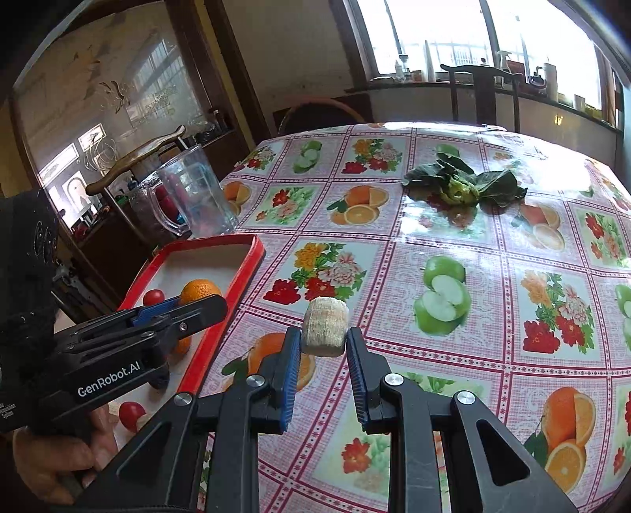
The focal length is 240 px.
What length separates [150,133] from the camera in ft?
3.20

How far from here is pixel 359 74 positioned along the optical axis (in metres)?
1.15

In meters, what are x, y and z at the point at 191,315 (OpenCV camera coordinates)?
(-0.075, 0.025, 0.124)

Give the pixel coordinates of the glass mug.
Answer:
(193, 193)

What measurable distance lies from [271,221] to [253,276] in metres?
0.11

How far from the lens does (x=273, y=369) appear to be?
86 mm

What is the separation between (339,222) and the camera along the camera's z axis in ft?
0.99

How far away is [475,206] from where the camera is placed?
253 millimetres

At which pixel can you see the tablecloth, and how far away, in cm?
(492,284), 18.0 cm

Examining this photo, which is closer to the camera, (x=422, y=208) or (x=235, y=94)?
(x=422, y=208)

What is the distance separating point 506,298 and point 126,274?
4.611 feet

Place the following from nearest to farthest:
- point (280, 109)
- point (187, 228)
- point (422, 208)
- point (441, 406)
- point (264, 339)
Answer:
point (441, 406) < point (264, 339) < point (422, 208) < point (187, 228) < point (280, 109)

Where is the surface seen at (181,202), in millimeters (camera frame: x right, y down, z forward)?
(-209, -103, 309)

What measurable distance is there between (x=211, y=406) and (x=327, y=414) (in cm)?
10.7

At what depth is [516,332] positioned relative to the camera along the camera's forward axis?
0.471 feet

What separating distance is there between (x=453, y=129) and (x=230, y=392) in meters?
0.48

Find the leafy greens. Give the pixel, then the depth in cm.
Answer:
[465, 185], 24.1 cm

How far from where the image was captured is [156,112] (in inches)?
37.15

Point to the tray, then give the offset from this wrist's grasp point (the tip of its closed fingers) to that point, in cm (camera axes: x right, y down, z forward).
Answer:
(233, 284), offset (-8.7, -2.4, 9.6)

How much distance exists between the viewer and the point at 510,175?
0.747 feet

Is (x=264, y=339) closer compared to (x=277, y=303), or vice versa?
(x=264, y=339)
